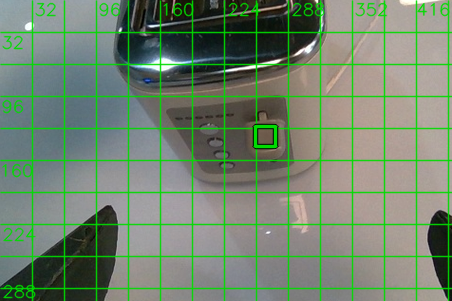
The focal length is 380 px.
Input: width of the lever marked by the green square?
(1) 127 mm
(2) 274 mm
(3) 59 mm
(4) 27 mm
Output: 4
